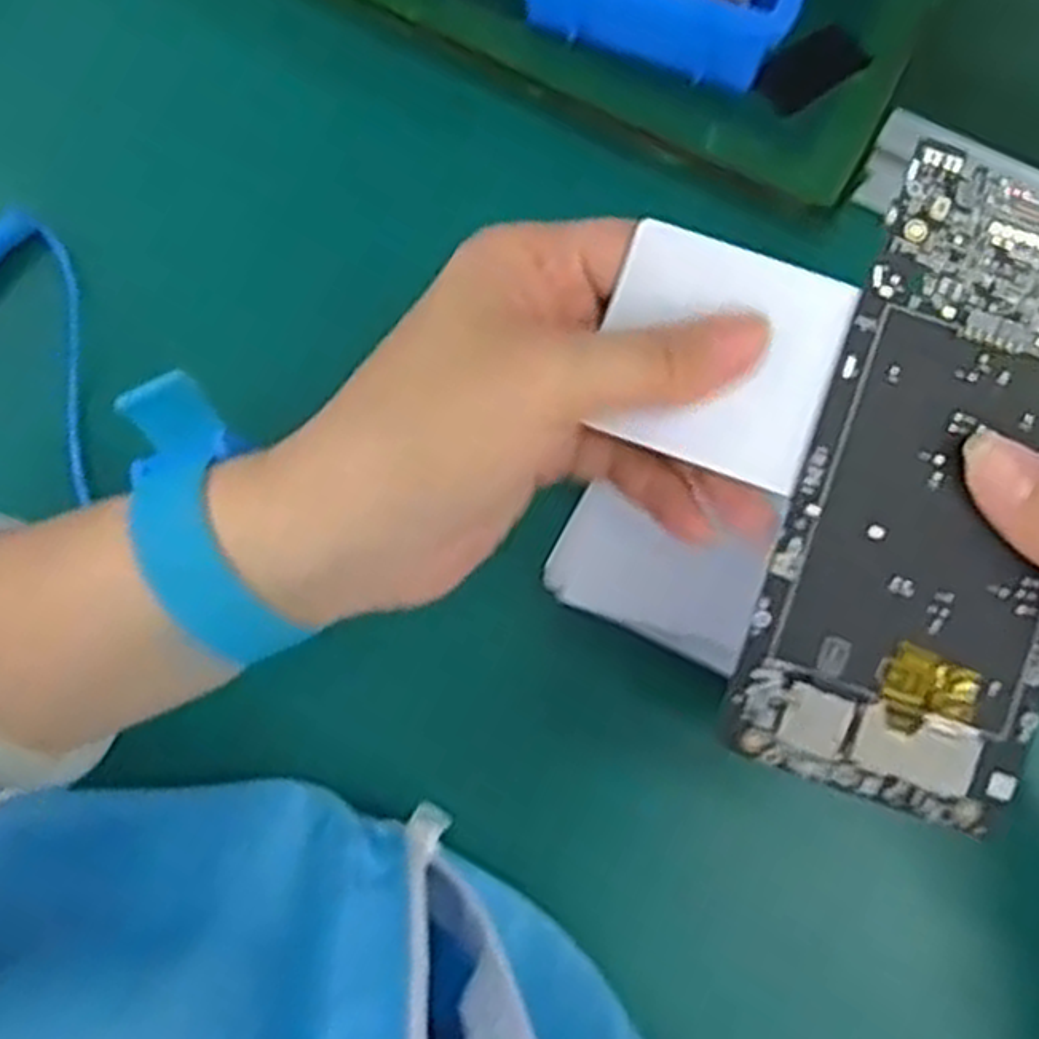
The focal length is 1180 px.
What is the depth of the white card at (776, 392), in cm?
29.4
